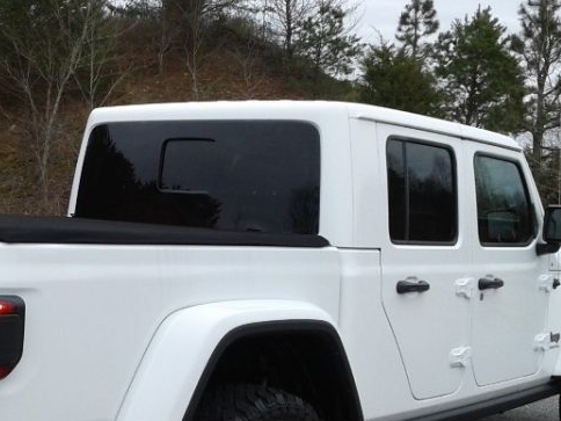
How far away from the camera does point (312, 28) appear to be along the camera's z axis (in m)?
32.4

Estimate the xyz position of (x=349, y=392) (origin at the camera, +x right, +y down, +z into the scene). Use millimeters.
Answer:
(259, 690, 3572)

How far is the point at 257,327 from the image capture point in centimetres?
311

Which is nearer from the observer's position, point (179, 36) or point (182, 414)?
point (182, 414)

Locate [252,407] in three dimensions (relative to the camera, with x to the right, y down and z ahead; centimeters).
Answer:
(-9, 66, 311)

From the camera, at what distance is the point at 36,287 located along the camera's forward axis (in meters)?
2.53

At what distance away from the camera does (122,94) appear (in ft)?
109

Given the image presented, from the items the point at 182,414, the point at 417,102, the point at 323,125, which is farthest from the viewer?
the point at 417,102

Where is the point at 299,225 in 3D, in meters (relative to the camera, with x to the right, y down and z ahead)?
(0.08, 0.06, 3.84)

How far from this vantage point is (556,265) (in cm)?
533

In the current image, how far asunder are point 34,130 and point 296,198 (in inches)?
1118

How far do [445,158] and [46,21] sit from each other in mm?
26772

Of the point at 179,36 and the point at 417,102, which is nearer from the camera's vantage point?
the point at 417,102

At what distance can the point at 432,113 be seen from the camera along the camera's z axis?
2677 centimetres

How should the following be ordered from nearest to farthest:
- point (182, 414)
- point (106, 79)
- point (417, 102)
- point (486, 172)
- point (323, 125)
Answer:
point (182, 414)
point (323, 125)
point (486, 172)
point (417, 102)
point (106, 79)

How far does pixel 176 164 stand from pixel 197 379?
1.63 m

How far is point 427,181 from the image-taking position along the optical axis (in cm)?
430

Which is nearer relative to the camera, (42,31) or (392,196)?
(392,196)

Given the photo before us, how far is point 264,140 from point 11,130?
2908 cm

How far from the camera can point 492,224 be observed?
4.76m

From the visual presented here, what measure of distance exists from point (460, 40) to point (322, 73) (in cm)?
540

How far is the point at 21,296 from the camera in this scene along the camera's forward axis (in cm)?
250

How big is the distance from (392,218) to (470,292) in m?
0.69
